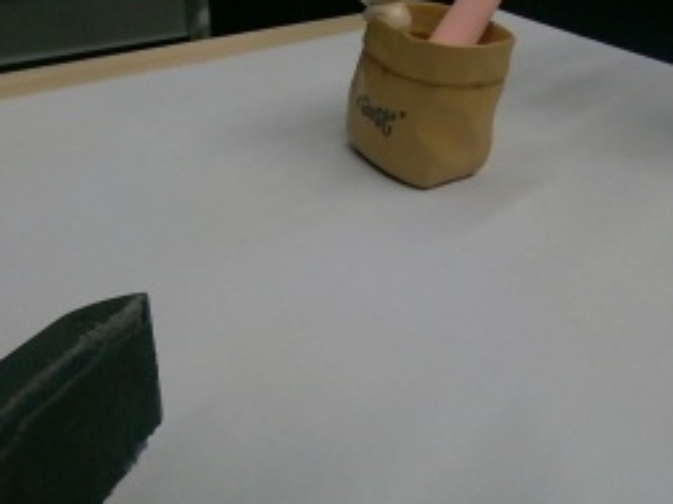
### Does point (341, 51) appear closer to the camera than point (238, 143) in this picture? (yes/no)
No

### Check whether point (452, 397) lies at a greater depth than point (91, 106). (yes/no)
No

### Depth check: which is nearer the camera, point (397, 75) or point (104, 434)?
Point (104, 434)

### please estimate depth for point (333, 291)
23.8 cm

